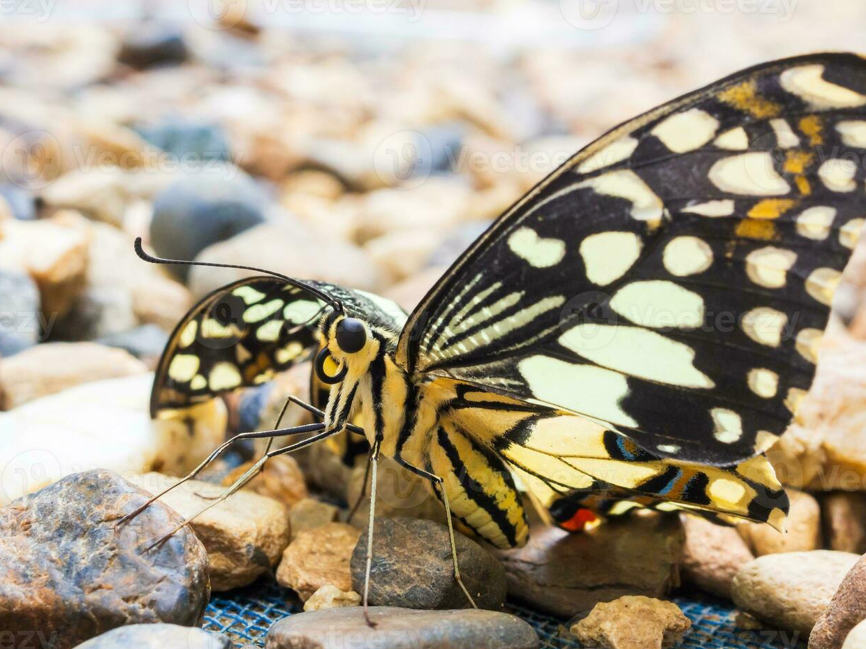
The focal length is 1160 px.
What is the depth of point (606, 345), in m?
0.097
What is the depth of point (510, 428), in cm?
10.7
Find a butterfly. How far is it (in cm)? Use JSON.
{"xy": [594, 312], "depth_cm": 9.7}
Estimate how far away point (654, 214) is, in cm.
9.3
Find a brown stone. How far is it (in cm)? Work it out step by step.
Position in the image: (595, 563)
Edge pixels: (509, 579), (681, 548)
Span in pixels = √((681 - 509)² + (579 - 548)²) = 175 px
True span ≈ 1.7 cm
Depth = focal length × true span / span in pixels = 1160 × 1.7 / 175 = 11.3 cm
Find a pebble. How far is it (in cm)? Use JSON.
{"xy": [84, 439], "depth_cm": 11.8}
